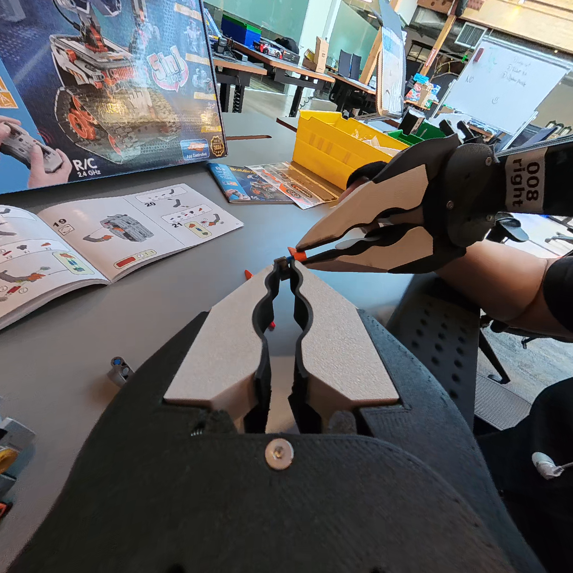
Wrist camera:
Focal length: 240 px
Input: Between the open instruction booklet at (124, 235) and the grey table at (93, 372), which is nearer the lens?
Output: the grey table
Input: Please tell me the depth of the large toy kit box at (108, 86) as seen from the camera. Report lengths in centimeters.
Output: 27.3 centimeters
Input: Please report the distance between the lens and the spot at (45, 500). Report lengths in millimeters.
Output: 125 millimeters
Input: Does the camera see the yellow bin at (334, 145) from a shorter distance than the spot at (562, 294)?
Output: no
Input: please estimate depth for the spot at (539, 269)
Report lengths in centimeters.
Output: 29.7 centimeters
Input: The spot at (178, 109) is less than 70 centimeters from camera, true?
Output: yes
